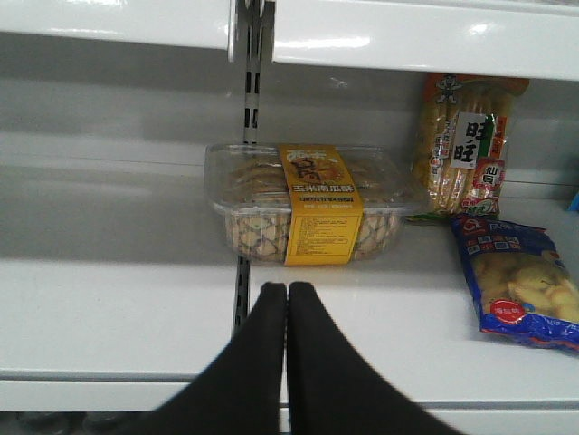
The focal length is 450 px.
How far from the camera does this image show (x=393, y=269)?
20.13 inches

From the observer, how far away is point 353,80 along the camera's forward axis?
59.5 cm

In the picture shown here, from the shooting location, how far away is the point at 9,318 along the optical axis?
0.410 meters

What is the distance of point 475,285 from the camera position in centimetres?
46.8

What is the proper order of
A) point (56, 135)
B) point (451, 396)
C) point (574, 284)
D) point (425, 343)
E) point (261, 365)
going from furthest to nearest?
1. point (56, 135)
2. point (574, 284)
3. point (425, 343)
4. point (451, 396)
5. point (261, 365)

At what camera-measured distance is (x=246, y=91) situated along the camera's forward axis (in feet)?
1.960

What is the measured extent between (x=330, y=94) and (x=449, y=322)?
1.070ft

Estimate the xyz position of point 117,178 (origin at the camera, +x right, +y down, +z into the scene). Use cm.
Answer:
(-24.7, -3.7, 63.6)

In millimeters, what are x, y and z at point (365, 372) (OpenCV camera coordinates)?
(13, 29, 76)

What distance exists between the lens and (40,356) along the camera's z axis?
378mm

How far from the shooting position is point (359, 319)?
44.3 cm

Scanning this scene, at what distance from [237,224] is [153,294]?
0.109 meters

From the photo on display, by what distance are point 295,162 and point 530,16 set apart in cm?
32.6

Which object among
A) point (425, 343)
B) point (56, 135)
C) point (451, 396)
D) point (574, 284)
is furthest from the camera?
point (56, 135)

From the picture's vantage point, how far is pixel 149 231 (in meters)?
0.539

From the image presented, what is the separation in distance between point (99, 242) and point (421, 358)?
1.207 feet

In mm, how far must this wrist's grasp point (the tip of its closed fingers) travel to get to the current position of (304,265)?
385

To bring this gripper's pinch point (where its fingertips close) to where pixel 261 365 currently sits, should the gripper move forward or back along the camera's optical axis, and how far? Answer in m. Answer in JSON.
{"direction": "back", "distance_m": 0.044}

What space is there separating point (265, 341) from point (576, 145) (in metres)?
0.730

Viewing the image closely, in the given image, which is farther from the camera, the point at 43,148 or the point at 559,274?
the point at 43,148

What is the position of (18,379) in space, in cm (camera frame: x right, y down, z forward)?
(-22.4, 14.4, 36.7)

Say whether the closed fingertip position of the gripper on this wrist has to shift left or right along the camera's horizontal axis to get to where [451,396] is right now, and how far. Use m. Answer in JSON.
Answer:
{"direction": "right", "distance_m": 0.135}

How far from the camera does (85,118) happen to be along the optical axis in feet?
1.995

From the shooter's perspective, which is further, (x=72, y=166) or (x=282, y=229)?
(x=72, y=166)

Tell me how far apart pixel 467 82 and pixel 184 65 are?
14.16 inches

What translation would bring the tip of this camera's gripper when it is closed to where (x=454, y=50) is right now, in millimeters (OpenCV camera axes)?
(76, -102, 89)

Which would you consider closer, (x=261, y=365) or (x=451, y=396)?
(x=261, y=365)
